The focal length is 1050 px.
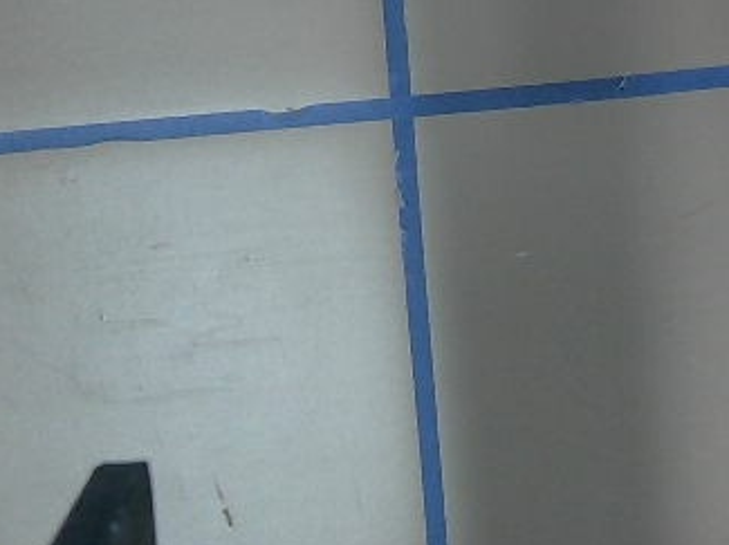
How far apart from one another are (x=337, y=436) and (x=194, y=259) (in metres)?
0.11

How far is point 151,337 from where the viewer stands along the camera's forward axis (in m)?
0.51

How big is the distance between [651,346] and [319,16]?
8.68 inches

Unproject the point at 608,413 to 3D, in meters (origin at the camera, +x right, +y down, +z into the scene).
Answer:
(0.119, 0.068, 0.510)

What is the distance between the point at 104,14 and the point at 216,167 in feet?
0.28

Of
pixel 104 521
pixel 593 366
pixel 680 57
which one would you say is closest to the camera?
pixel 104 521

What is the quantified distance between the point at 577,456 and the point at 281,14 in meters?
0.25

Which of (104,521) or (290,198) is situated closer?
(104,521)

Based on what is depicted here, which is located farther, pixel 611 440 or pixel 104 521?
pixel 611 440

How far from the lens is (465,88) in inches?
18.75

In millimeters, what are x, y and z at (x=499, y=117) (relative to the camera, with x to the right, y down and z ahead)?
(62, -71, 479)

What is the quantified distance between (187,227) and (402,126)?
112 mm

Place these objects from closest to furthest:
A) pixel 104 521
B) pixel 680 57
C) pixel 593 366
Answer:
pixel 104 521, pixel 680 57, pixel 593 366

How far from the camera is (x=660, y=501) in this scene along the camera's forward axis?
0.52 meters

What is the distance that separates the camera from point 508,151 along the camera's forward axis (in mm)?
482

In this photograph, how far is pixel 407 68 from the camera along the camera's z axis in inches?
18.69

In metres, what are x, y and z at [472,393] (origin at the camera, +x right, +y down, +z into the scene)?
(0.052, 0.058, 0.510)

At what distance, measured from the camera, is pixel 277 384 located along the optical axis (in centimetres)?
51.1

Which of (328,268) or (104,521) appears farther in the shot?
(328,268)

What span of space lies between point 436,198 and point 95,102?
0.16 m

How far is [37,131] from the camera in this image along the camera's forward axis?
1.596ft

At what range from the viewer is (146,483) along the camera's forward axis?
0.470 ft

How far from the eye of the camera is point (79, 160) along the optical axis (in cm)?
48.9
